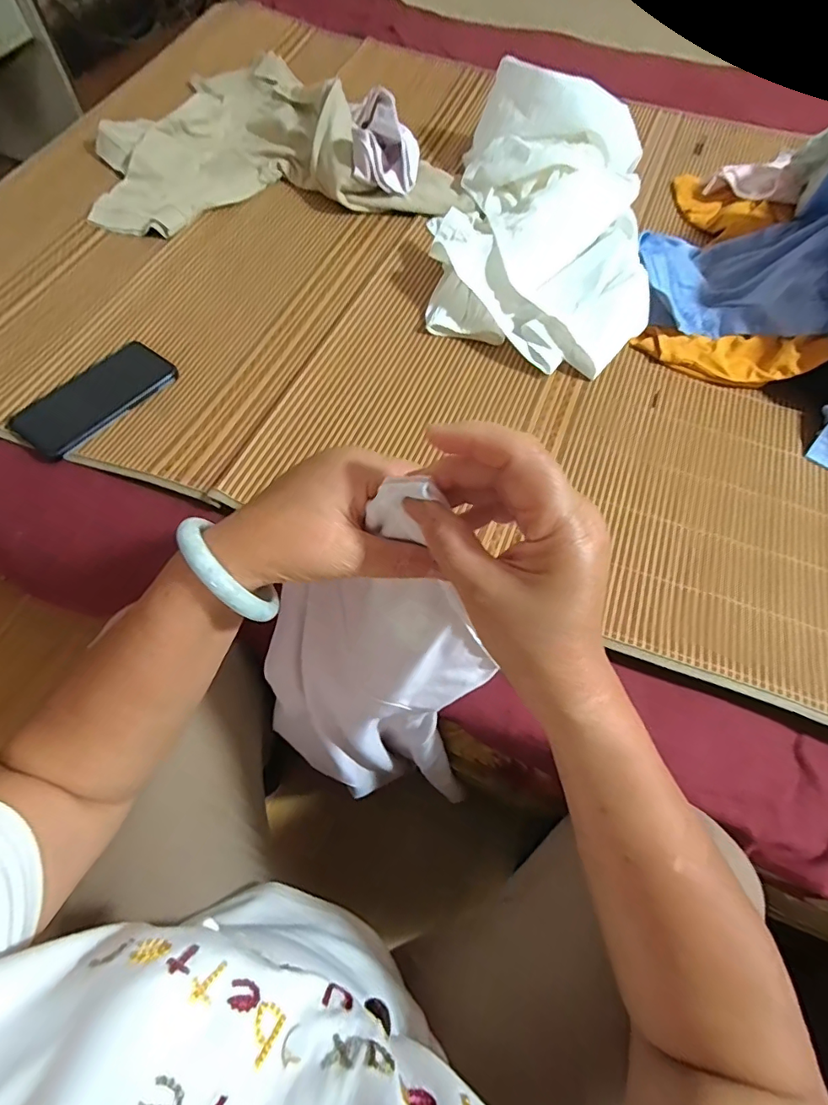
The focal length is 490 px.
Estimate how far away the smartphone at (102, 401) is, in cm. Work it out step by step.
Edge pixels: (26, 444), (159, 355)
Real size across the view ≈ 17.3 cm
Size in pixels = sqrt((159 - 26)^2 + (444 - 355)^2) = 160 px
Depth = focal length * real size / size in pixels = 490 * 17.3 / 160 = 53.0 cm
